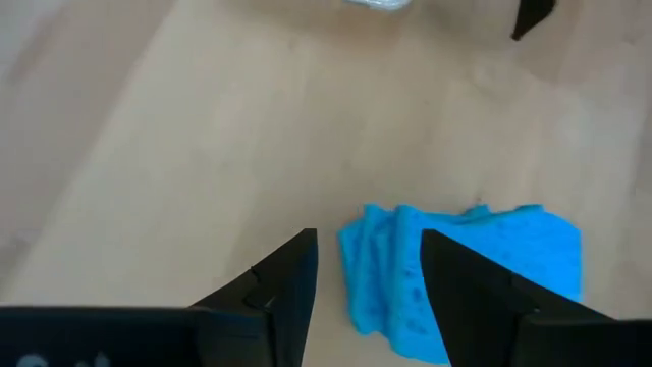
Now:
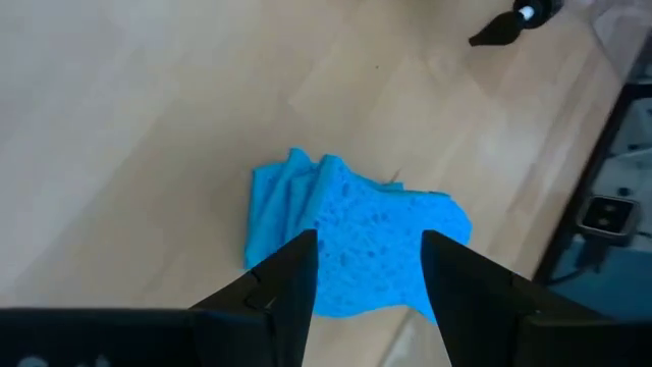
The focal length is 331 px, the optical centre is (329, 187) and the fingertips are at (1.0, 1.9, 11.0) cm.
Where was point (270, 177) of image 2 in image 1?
[354, 237]
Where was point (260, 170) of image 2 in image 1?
[344, 232]
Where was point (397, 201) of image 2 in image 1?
[482, 229]
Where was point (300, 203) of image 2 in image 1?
[387, 256]
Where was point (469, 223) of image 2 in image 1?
[575, 230]
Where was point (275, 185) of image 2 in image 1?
[361, 243]
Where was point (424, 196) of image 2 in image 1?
[511, 215]
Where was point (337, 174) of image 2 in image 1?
[413, 222]
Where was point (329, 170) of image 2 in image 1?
[404, 220]
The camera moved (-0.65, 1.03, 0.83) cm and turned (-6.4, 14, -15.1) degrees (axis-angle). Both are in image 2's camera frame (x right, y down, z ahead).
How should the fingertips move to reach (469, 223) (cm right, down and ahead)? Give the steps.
Same point in image 1: (575, 230)
Lens distortion: small, but the shift is too small to rely on once the turn is undone
Depth by eye ≈ 18.2 cm
Right of the camera = (x - centre x) × depth / focal length = (469 - 329) × 18.2 / 331 = 7.7 cm
Down from the camera = (y - centre y) × depth / focal length = (223 - 187) × 18.2 / 331 = 2.0 cm
From the fingertips = (right, down, depth) - fingertips = (7.7, 2.0, 18.2) - (1.0, 1.9, 11.0) = (6.7, 0.1, 7.2) cm
Between the fingers? no
